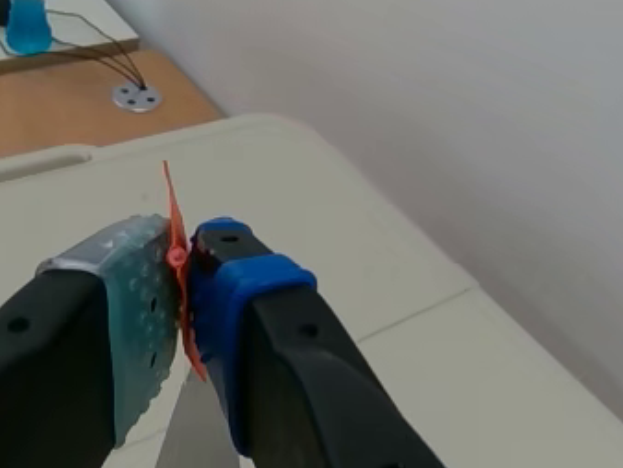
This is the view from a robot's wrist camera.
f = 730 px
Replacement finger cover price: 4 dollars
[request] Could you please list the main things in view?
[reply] Gripper fingers, thin orange-red object, pale surface, wall, cables, blue object
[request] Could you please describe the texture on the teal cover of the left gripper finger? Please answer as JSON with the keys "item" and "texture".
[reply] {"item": "teal finger cover", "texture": "small raised bumps"}
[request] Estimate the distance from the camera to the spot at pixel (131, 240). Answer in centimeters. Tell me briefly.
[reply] 11.4 cm, roughly.
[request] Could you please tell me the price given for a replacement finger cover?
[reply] 4 dollars
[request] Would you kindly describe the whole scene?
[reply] A black gripper with teal and blue finger covers is holding a thin orange-red object over a pale surface. Behind it are a plain light wall and a brown wooden-looking surface with dark cables and a bright blue object near the corner.
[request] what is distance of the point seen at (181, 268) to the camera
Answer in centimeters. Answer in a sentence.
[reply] The depth is 12.5 cm.
